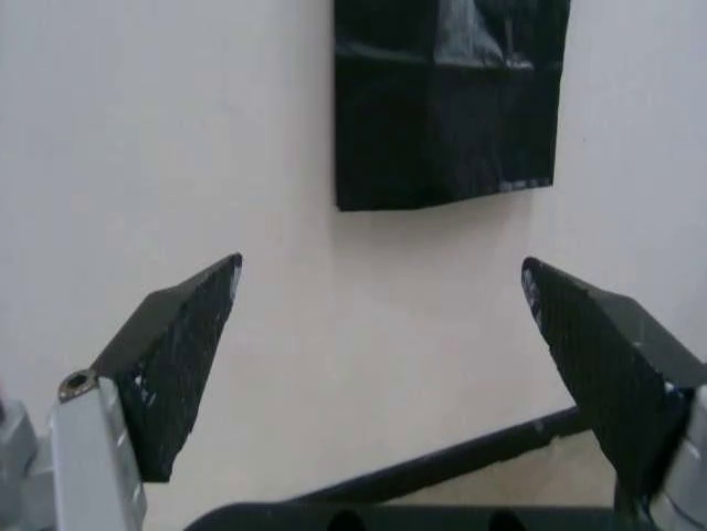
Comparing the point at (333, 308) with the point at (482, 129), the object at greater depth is the point at (333, 308).
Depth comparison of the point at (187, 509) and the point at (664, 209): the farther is the point at (664, 209).
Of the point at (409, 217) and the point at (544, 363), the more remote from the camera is the point at (544, 363).
